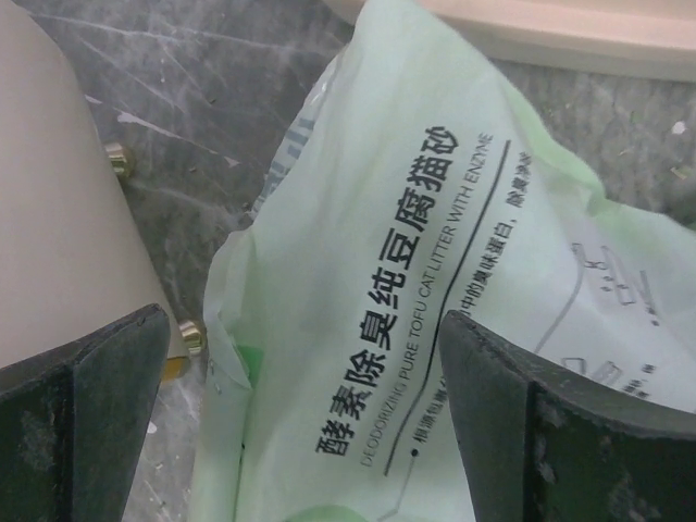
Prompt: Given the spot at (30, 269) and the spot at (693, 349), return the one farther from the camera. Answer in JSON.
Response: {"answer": "spot at (693, 349)"}

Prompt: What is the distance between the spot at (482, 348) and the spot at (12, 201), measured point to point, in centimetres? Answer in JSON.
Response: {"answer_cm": 14.6}

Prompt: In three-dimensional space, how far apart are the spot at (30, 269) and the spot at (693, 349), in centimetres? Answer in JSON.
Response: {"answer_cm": 21.0}

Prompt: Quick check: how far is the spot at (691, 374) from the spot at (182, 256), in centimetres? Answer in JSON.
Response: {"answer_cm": 26.4}

